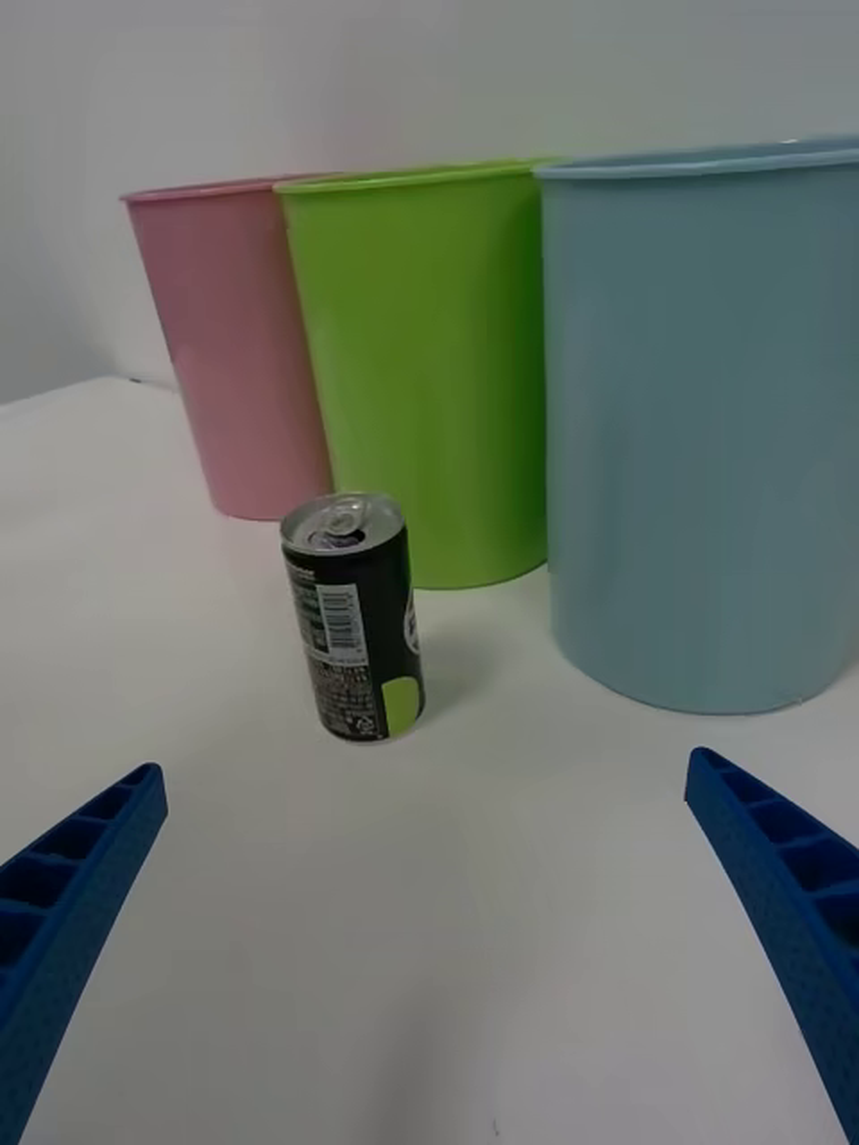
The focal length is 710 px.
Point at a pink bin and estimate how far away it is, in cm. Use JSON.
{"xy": [222, 279], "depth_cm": 43.4}
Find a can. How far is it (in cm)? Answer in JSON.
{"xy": [349, 578], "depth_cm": 27.4}
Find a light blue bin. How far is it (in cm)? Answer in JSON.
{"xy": [702, 360], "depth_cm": 24.2}
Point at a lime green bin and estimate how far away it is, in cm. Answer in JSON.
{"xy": [425, 324], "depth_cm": 34.6}
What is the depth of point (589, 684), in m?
0.35
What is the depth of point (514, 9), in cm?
40.1
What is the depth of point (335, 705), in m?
0.31
